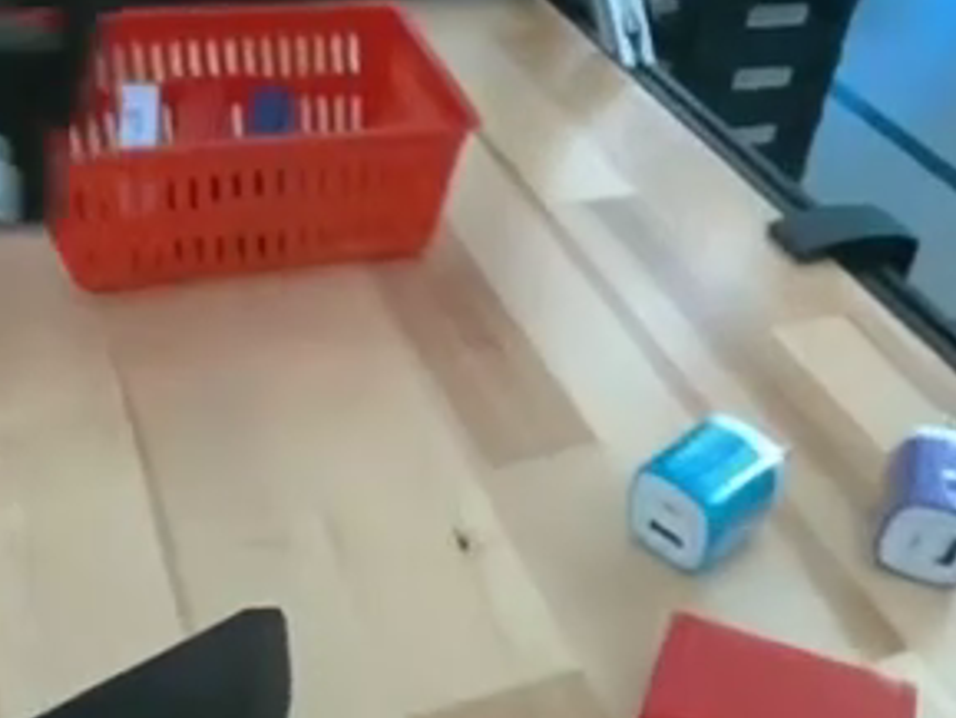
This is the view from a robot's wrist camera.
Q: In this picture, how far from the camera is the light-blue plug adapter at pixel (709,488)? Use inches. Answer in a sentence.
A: The camera's distance to the light-blue plug adapter at pixel (709,488) comes out to 11.3 in.
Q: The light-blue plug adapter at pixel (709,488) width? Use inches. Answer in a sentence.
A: The physical width of the light-blue plug adapter at pixel (709,488) comes out to 1.8 in.
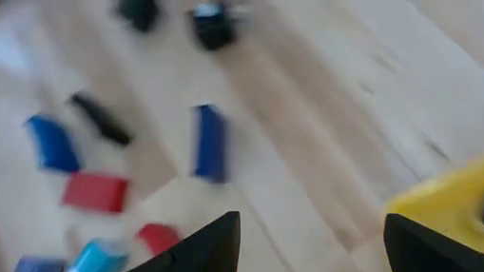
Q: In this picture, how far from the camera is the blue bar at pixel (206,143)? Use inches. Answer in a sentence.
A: The camera's distance to the blue bar at pixel (206,143) comes out to 10.0 in.
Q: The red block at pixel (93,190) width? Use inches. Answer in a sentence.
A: The physical width of the red block at pixel (93,190) comes out to 1.4 in.
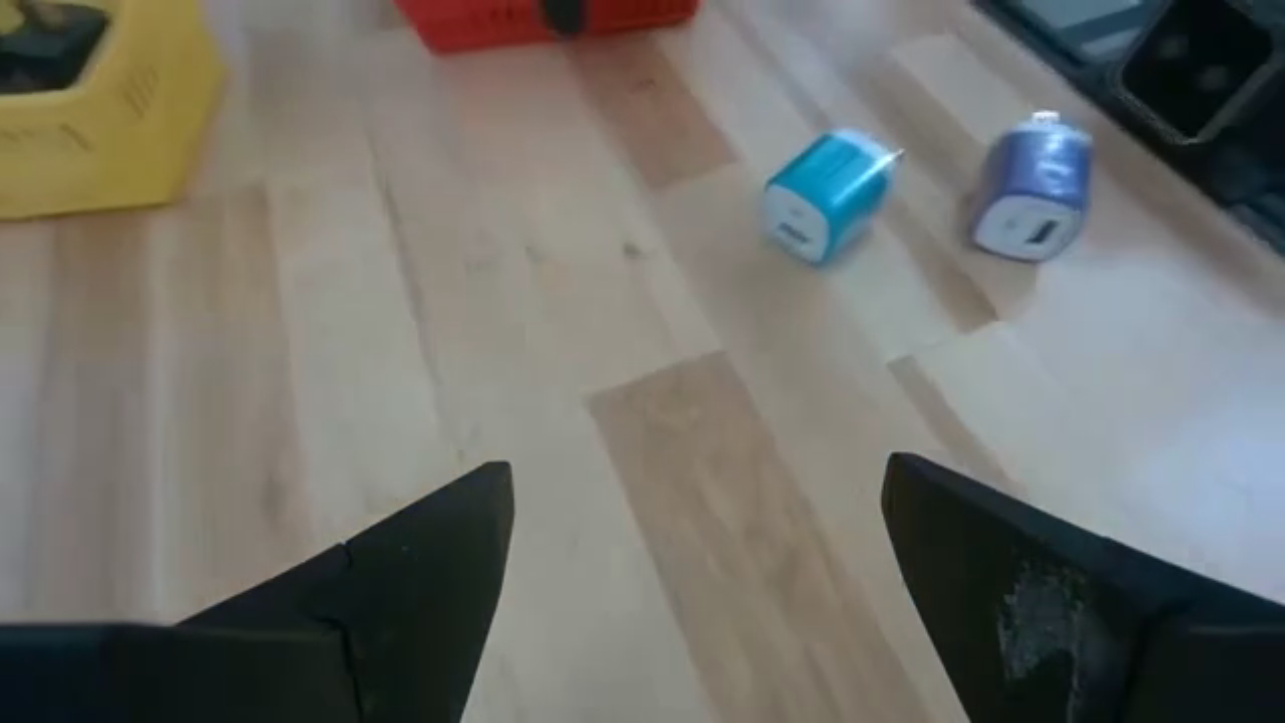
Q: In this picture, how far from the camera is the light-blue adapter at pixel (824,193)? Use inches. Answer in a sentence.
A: The camera's distance to the light-blue adapter at pixel (824,193) comes out to 8.0 in.
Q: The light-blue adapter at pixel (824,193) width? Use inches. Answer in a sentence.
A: The physical width of the light-blue adapter at pixel (824,193) comes out to 1.7 in.
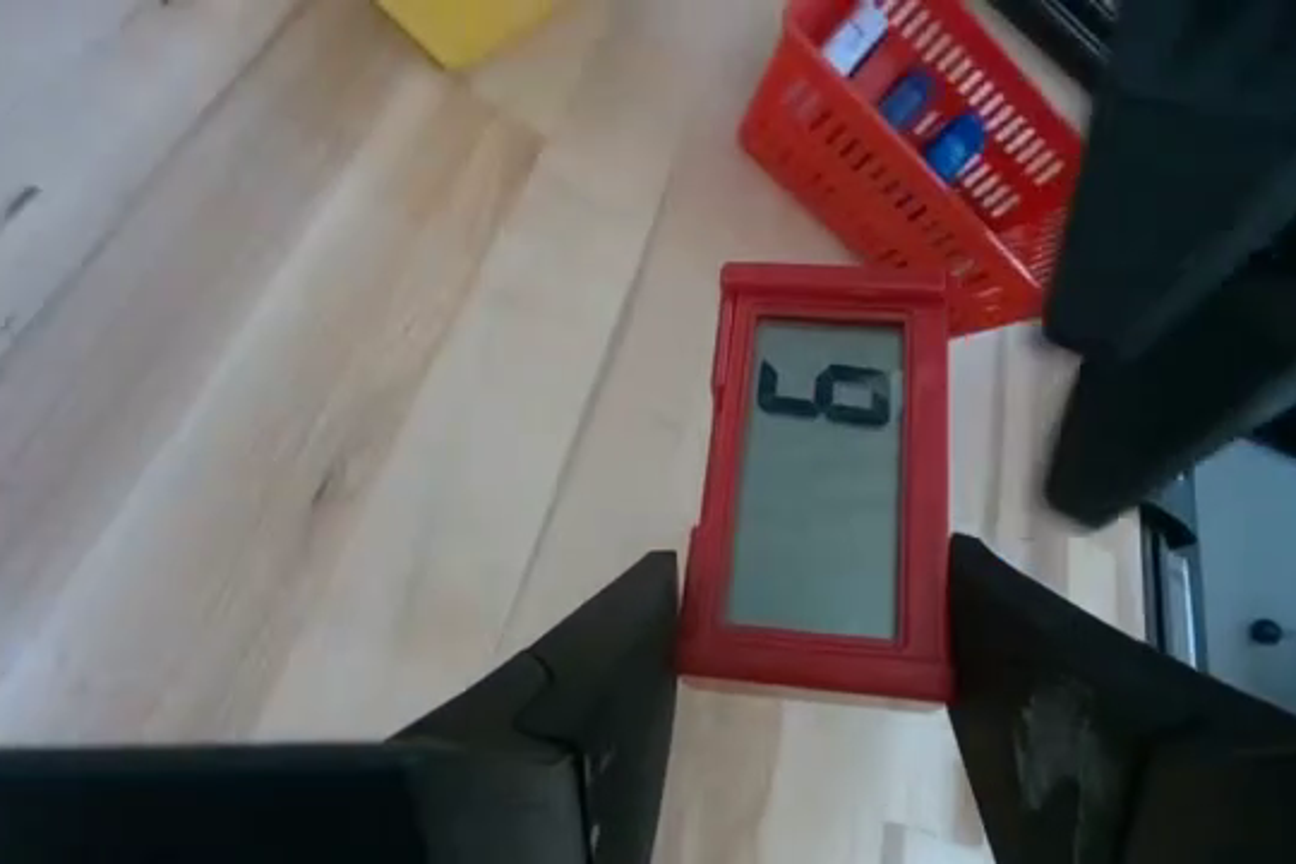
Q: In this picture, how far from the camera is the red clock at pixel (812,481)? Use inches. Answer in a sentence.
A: The camera's distance to the red clock at pixel (812,481) comes out to 4.3 in.
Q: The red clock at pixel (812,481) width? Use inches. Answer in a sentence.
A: The physical width of the red clock at pixel (812,481) comes out to 1.3 in.
